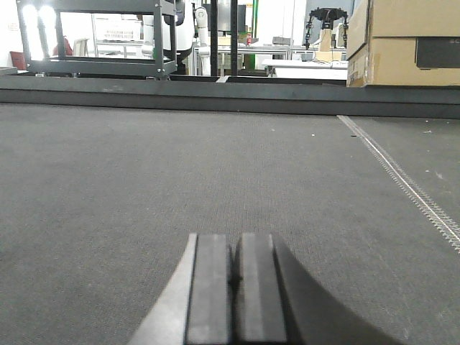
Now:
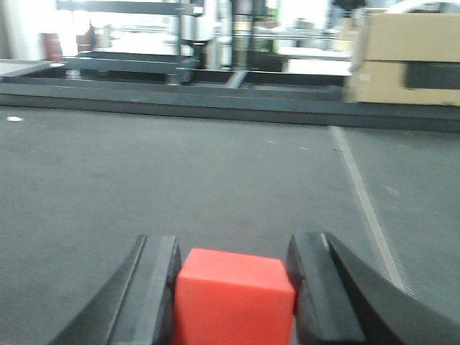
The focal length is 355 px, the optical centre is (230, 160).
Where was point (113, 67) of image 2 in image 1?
[84, 69]
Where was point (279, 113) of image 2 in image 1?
[277, 102]
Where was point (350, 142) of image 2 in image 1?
[366, 129]
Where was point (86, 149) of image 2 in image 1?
[44, 139]
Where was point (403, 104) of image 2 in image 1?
[420, 87]
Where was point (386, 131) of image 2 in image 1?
[401, 120]
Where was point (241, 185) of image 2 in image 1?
[247, 172]
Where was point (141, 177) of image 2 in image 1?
[114, 167]
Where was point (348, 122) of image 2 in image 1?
[358, 110]
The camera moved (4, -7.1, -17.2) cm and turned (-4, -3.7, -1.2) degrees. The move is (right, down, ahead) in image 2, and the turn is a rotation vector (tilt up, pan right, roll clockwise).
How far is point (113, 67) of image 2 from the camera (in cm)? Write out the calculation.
Match in image 1: (84, 69)
Lens distortion: small
Corrected for the turn = (84, 69) rotated by (4, 3.7, 1.2) degrees = (110, 42)
Disparity in y = 42 - 67 = -25 px
Pixels from centre = 42 - 160 = -118 px
Depth = (focal length · move down - pixels from centre · move ahead) / disparity = (355 · (-7.1) - (-118) · (-17.2)) / (-25) = (-2520.5 - 2029.6) / (-25) = -4550.1 / (-25) = 182.0 cm
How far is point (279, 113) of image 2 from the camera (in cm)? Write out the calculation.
Match in image 1: (277, 102)
Lens distortion: small
Corrected for the turn = (277, 102) rotated by (4, 3.7, 1.2) degrees = (303, 77)
Disparity in y = 77 - 113 = -36 px
Pixels from centre = 77 - 160 = -83 px
Depth = (focal length · move down - pixels from centre · move ahead) / disparity = (355 · (-7.1) - (-83) · (-17.2)) / (-36) = (-2520.5 - 1427.6) / (-36) = -3948.1 / (-36) = 109.7 cm
